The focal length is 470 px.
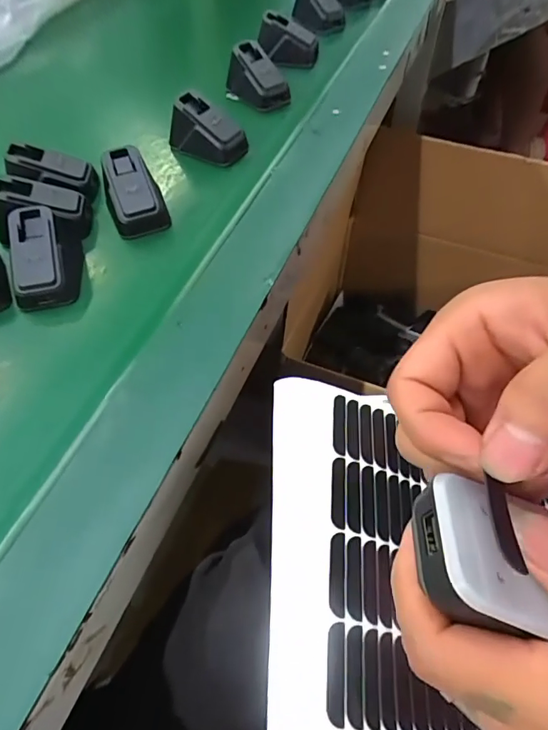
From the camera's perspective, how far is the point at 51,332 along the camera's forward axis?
1.043 feet

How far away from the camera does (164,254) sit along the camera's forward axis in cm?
37.0

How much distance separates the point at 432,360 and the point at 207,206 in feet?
0.975

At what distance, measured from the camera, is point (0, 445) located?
0.920 feet

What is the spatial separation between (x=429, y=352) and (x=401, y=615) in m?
0.088

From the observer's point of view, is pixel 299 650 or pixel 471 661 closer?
pixel 471 661

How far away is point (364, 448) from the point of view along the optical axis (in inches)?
10.40

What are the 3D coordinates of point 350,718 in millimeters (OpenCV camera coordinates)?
(31, 144, 190)

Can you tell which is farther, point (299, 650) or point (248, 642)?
point (248, 642)

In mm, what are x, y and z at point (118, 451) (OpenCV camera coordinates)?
(-87, 49, 262)

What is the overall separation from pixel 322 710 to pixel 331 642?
0.025 meters

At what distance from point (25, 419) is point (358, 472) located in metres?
0.204

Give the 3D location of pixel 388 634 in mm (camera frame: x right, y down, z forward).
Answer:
(53, 124, 215)

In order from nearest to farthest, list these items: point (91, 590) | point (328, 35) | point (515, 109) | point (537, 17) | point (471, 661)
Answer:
point (471, 661) → point (91, 590) → point (328, 35) → point (537, 17) → point (515, 109)

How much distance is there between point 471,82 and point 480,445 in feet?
6.317

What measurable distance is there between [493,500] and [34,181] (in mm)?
380

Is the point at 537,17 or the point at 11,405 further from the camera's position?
the point at 537,17

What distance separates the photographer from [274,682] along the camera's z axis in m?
0.193

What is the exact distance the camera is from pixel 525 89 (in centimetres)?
131.4

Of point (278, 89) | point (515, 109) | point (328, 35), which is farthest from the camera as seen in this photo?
point (515, 109)

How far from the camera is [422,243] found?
829 mm

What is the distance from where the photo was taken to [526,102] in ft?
4.335

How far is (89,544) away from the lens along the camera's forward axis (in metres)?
0.236
